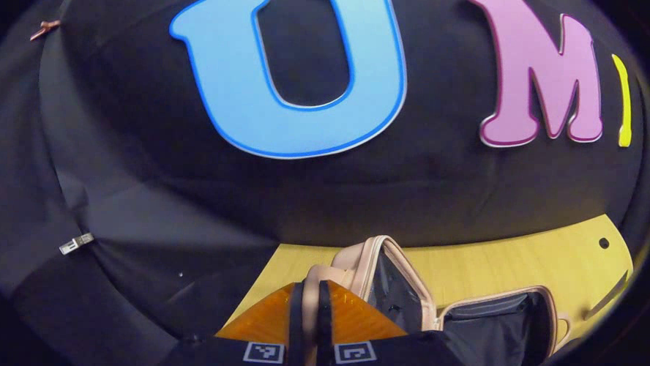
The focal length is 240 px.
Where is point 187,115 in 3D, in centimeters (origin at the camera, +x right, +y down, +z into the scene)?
(-23.0, -12.8, 33.0)

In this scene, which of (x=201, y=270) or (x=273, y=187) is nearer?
(x=273, y=187)

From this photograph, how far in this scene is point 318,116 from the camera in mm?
300

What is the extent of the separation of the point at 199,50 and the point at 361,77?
236mm

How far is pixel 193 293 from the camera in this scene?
525mm

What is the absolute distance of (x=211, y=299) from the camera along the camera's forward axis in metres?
0.550

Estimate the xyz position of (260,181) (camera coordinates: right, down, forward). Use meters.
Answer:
(-0.117, -0.002, 0.416)

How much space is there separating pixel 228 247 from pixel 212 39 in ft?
1.811

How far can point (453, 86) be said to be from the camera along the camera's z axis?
0.253 m

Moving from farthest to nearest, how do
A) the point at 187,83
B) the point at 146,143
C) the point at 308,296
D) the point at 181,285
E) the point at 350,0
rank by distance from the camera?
1. the point at 181,285
2. the point at 146,143
3. the point at 187,83
4. the point at 350,0
5. the point at 308,296

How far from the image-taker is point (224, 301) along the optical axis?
0.564 m

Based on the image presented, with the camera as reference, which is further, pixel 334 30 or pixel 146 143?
pixel 146 143

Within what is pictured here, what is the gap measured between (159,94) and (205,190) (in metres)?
0.250

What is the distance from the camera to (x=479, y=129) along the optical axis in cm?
28.3

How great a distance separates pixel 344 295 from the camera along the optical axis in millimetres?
113

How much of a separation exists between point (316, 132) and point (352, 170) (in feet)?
0.303

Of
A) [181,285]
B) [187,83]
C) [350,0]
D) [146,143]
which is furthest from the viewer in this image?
[181,285]

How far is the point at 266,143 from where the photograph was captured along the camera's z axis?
13.20 inches

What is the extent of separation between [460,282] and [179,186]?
685mm

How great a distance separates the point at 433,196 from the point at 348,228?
201 mm

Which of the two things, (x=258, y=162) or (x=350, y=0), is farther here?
(x=258, y=162)

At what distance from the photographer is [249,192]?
0.445 meters

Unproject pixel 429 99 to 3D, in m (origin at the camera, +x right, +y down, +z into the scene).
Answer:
(0.140, -0.124, 0.271)
